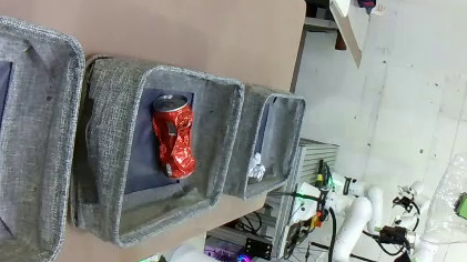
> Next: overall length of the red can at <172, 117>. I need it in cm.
approx. 12.7 cm
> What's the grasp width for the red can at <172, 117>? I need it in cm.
approx. 4.9 cm
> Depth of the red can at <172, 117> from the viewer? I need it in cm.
approx. 55.4 cm
